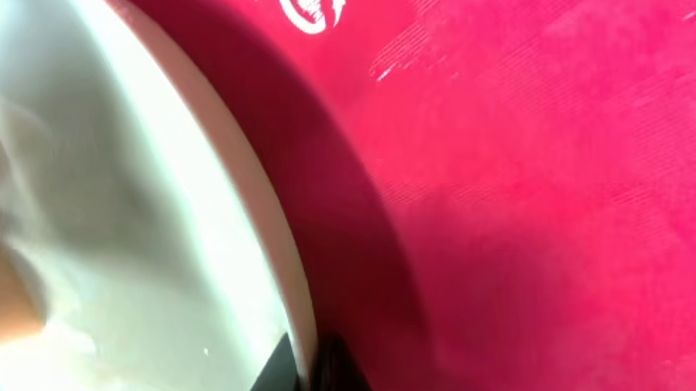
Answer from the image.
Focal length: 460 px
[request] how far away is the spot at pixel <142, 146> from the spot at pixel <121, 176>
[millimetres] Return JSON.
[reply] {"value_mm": 12}
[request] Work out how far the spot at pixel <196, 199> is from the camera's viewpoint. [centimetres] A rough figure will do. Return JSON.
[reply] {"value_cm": 10}
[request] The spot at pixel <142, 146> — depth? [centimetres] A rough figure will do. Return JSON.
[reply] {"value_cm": 10}
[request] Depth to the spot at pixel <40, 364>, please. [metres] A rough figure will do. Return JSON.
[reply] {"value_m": 0.15}
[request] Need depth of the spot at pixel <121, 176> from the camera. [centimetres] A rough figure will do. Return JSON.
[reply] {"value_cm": 11}
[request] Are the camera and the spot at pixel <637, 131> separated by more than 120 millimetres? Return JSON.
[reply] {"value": false}
